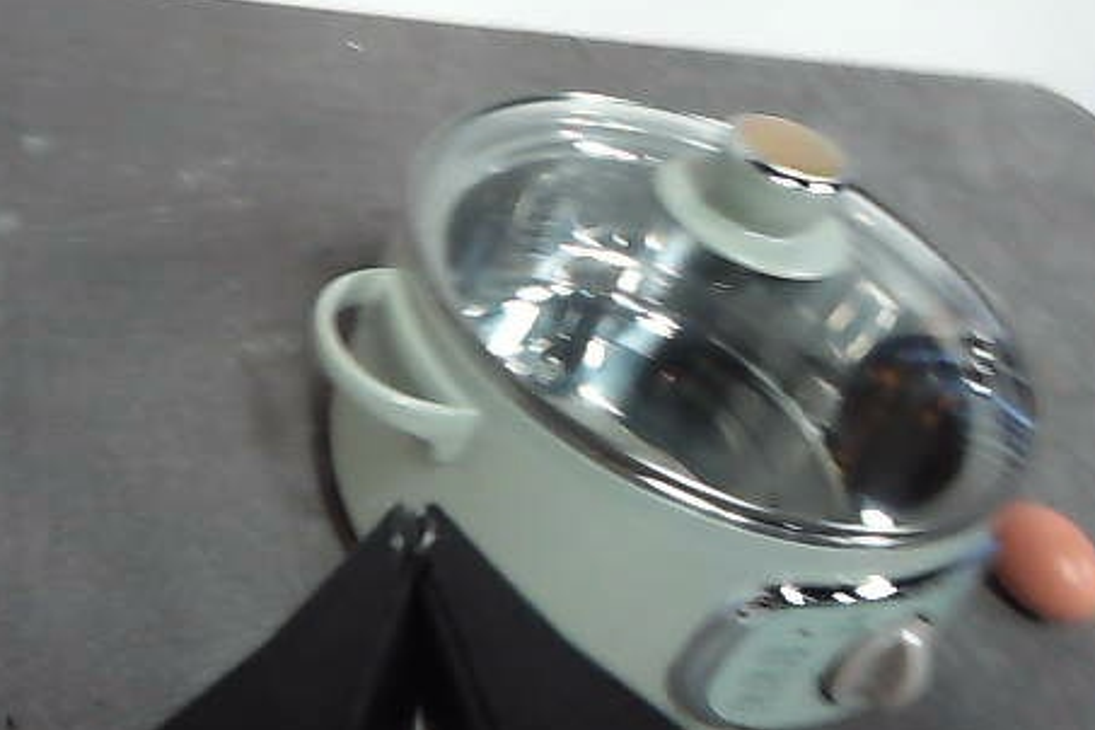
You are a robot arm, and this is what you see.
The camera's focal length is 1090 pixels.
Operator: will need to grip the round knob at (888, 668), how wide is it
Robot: About 1.3in, judging by the image.
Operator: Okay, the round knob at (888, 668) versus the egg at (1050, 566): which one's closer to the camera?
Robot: Pretty sure it's the round knob.
